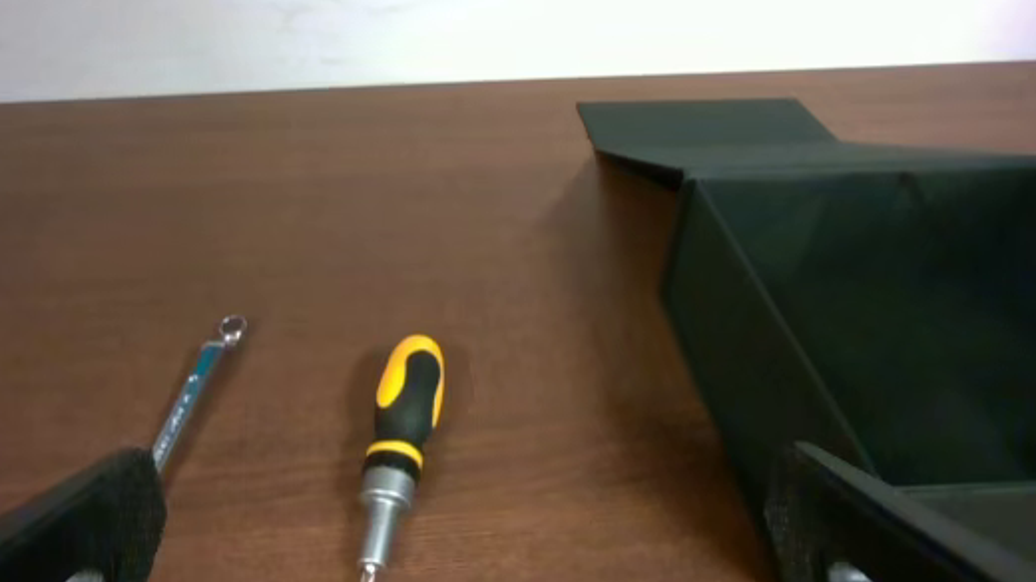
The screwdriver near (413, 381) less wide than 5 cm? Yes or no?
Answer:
yes
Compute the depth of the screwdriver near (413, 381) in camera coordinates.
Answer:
12 in
